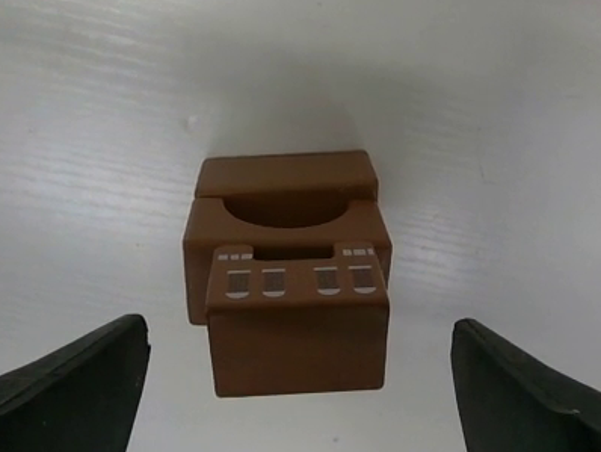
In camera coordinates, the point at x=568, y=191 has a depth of two hundred twenty-seven millimetres.
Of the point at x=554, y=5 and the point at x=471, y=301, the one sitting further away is the point at x=471, y=301.
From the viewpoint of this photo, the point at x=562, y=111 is two hundred twelve millimetres away.
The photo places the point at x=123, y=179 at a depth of two hundred nineteen millimetres.
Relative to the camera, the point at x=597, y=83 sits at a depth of two hundred eight millimetres.
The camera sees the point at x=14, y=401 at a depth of ninety-one millimetres.
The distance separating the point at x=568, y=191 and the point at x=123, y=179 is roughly one hundred sixty-nine millimetres.
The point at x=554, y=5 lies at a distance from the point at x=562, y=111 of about thirty-seven millimetres.
